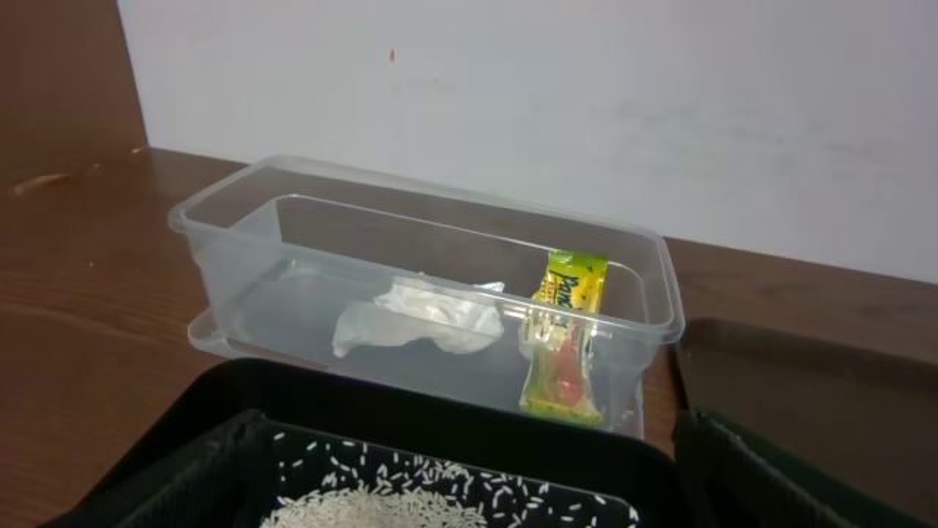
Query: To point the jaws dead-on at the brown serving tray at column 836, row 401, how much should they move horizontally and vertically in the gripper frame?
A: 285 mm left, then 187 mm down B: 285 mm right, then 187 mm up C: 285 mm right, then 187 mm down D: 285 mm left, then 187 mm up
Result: C
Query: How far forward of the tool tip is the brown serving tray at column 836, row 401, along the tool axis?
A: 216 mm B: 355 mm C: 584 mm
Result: A
